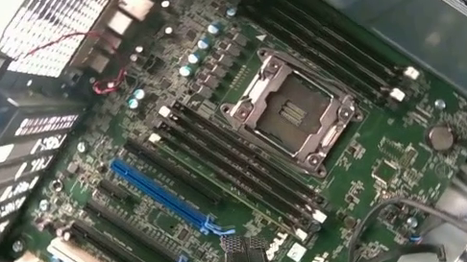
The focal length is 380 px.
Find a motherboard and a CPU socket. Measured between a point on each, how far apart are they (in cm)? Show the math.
Motherboard: pixel (263, 118), depth ~ 31.3 cm
CPU socket: pixel (296, 115), depth ~ 31.4 cm
Gap across the image ~ 2.7 cm
Depth gap = 31.4 - 31.3 = 0.1 cm
Straight-line distance = sqrt(gap across the image**2 + depth gap**2) = sqrt(2.7**2 + 0.1**2) = 2.7 cm
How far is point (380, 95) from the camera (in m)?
0.31
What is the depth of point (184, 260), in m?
0.31
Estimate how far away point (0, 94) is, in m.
0.21
